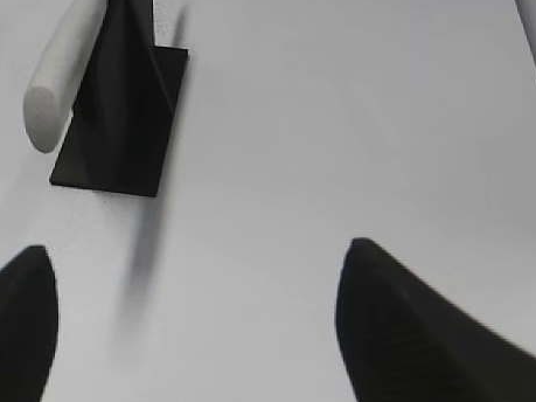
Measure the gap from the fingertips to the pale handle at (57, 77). That's about 0.195 m.
